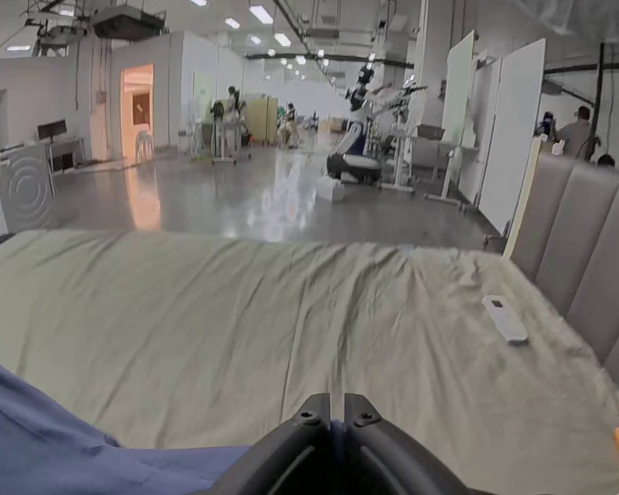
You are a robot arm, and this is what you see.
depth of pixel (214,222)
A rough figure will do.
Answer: 2.52 m
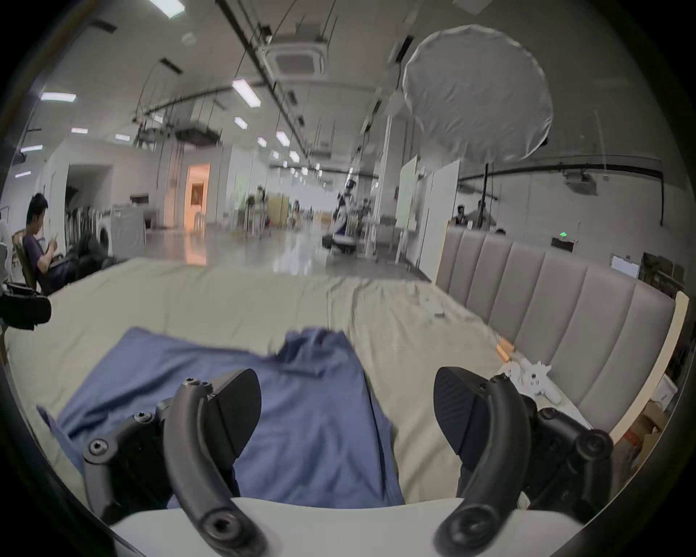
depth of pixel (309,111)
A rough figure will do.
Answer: 5.66 m
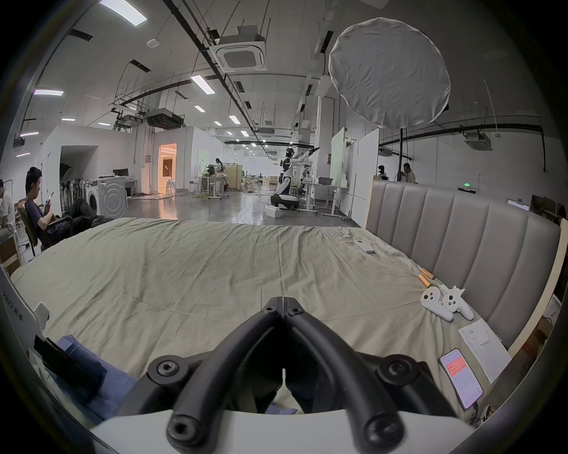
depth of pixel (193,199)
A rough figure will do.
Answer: 5.12 m
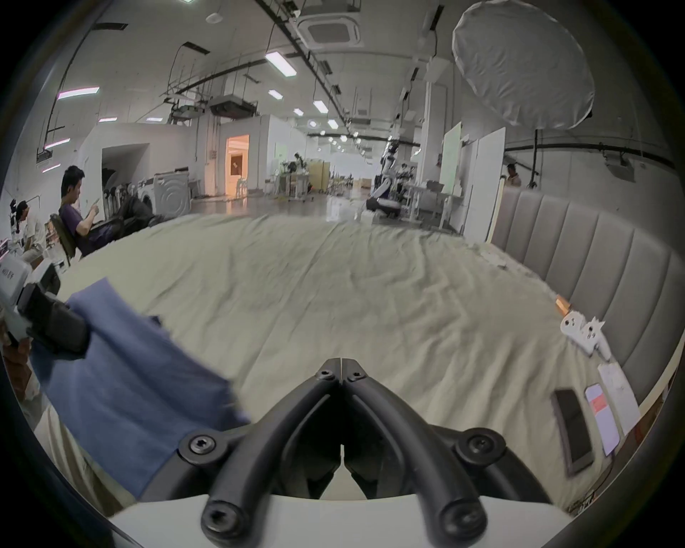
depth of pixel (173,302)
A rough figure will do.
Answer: 0.30 m
